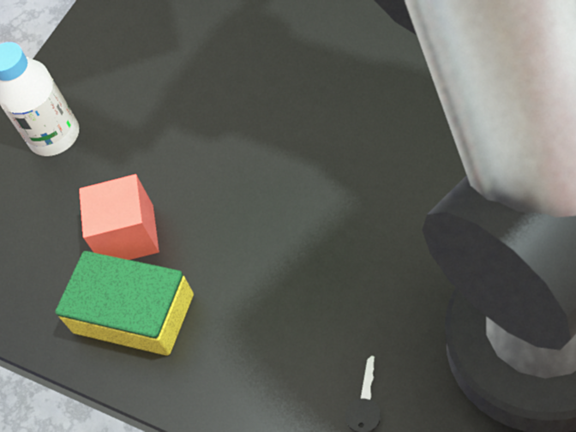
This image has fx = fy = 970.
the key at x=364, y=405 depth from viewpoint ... 68.9 cm.
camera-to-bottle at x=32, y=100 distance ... 80.3 cm.
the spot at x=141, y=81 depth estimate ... 89.1 cm.
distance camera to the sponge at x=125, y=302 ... 72.7 cm.
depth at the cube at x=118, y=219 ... 75.6 cm.
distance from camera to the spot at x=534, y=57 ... 41.9 cm.
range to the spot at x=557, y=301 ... 48.3 cm.
